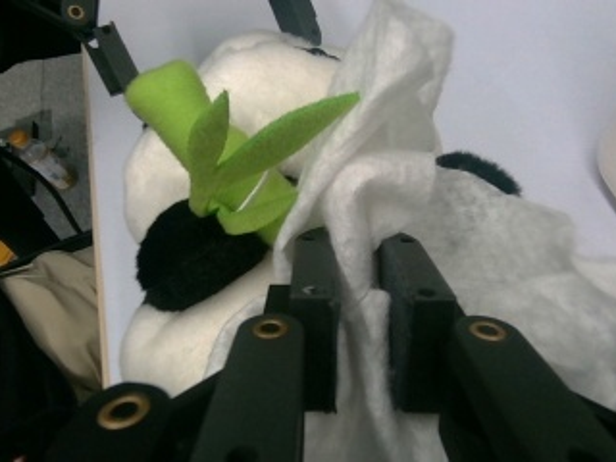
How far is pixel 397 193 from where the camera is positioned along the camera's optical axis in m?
0.100

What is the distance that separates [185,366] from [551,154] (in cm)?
23.5

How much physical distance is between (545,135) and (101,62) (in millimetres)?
240

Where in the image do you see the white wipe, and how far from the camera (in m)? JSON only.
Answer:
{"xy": [443, 251], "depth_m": 0.117}

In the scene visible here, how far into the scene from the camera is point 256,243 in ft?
0.393

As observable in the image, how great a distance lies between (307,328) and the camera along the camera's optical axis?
0.241ft

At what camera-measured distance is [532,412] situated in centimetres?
4.8

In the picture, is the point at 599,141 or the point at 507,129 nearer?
the point at 599,141

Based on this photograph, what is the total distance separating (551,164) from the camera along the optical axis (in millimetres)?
239

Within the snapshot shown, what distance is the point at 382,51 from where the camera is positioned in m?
0.096

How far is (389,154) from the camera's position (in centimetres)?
10.1

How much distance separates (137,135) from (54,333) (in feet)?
0.567

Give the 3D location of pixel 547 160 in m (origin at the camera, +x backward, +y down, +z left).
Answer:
(-0.241, -0.041, -0.139)

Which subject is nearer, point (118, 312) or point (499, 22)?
point (118, 312)

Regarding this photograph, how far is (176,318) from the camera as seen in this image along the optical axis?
0.131 meters

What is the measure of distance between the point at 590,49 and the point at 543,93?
5.3cm

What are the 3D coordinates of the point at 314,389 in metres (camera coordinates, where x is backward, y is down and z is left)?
(-0.076, 0.029, -0.001)

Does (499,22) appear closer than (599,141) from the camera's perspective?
No
